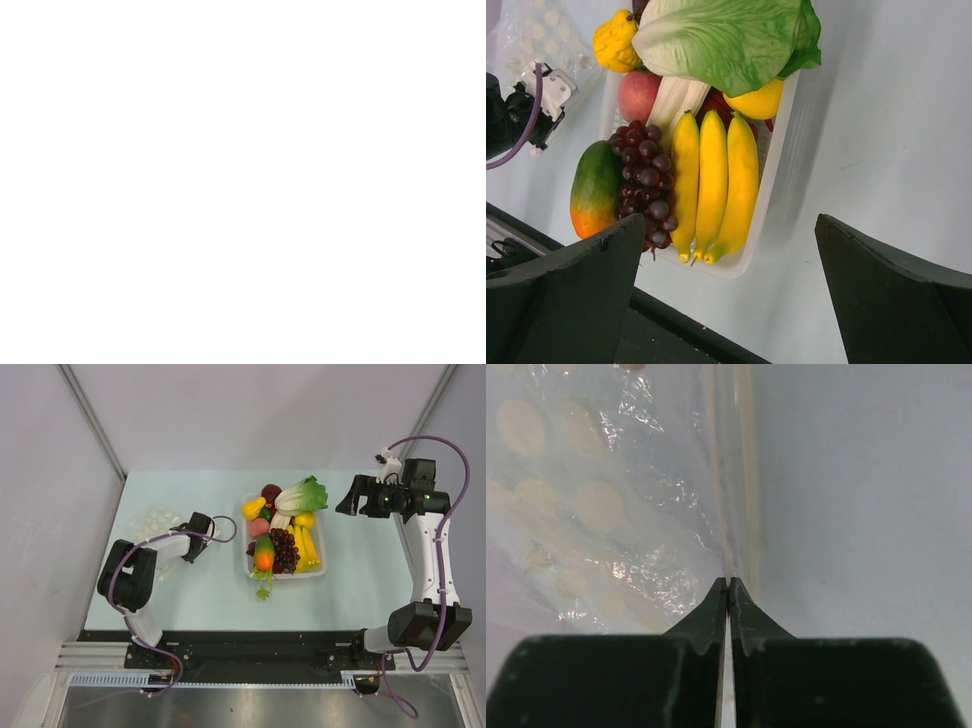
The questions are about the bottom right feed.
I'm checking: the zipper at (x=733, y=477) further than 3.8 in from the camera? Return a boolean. True
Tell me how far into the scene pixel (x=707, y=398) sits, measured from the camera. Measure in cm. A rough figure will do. 11 cm
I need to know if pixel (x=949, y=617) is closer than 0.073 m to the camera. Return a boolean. False
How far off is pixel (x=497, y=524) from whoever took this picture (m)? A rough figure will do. 0.20 m
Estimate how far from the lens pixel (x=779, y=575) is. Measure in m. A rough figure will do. 0.14 m
